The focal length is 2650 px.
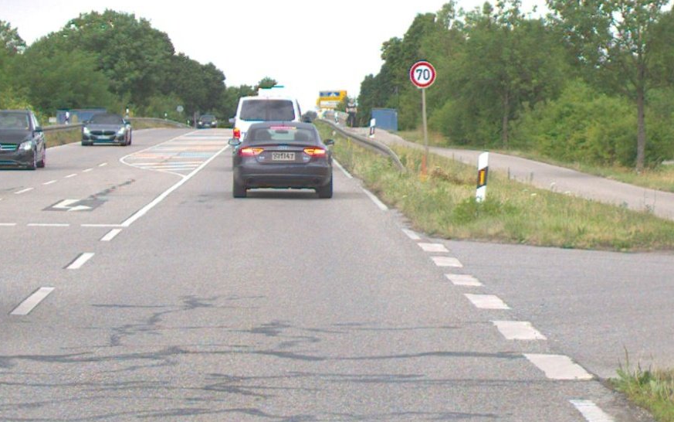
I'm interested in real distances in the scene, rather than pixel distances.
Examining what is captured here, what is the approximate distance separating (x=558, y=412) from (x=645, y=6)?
183ft

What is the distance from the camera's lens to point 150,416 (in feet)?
44.8

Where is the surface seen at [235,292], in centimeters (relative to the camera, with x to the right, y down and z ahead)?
(-88, 70, 2286)

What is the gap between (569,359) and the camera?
55.4 ft

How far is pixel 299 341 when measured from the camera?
711 inches

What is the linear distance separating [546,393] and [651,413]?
1014 mm

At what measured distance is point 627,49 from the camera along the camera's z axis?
2649 inches

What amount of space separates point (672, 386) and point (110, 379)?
3321mm

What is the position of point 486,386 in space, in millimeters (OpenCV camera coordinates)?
(855, 994, 15192)

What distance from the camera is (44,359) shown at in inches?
649

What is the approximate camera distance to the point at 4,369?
16.0 meters

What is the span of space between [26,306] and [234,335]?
9.73 ft

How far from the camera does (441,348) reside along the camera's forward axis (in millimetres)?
17524

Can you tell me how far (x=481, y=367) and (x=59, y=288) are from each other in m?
7.38

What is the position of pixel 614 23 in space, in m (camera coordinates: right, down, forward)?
(7.12, -4.77, 67.78)

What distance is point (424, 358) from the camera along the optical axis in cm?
1696

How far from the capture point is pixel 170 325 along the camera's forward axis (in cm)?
1935
